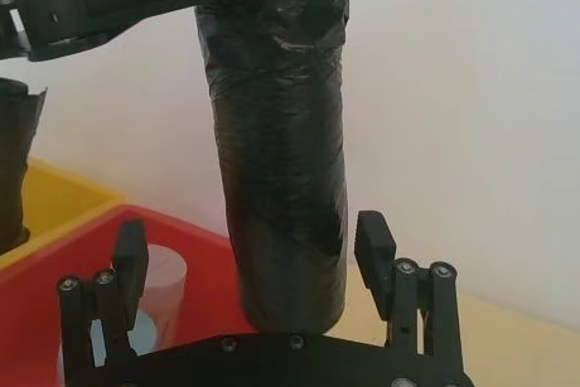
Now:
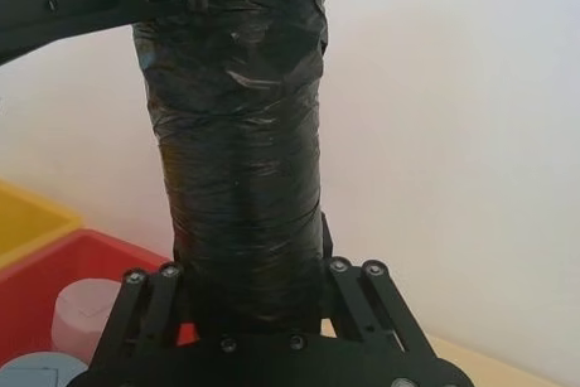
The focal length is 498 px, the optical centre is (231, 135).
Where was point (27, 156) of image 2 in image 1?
[69, 142]
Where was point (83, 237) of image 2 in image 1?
[126, 211]
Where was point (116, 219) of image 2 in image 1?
[154, 197]
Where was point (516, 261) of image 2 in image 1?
[529, 222]
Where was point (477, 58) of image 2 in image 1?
[486, 33]
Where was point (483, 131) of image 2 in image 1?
[494, 101]
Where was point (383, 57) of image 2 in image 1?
[399, 35]
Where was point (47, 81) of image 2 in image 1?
[86, 71]
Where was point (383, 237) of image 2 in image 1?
[404, 204]
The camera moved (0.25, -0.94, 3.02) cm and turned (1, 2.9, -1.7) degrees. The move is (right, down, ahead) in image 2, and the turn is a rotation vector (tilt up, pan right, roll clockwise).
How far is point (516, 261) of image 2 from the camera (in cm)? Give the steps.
Match in image 1: (529, 222)
Lens distortion: small
Corrected for the turn = (529, 222) rotated by (-1, -2.9, 1.7) degrees = (494, 237)
Shift in y = 237 − 261 = -24 px
Pixels from centre = 237 − 135 = 102 px
Depth = (focal length × move down − pixels from centre × move ahead) ÷ shift = (498 × (-0.94) − 102 × 3.02) ÷ (-24) = (-468.12 − 308.04) ÷ (-24) = -776.16 ÷ (-24) = 32.3 cm
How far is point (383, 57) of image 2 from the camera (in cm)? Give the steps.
Match in image 1: (399, 35)
Lens distortion: small
Corrected for the turn = (399, 35) rotated by (-1, -2.9, 1.7) degrees = (374, 50)
Shift in x = 374 − 383 = -9 px, too small to triangulate
Estimated depth ≈ 32.6 cm
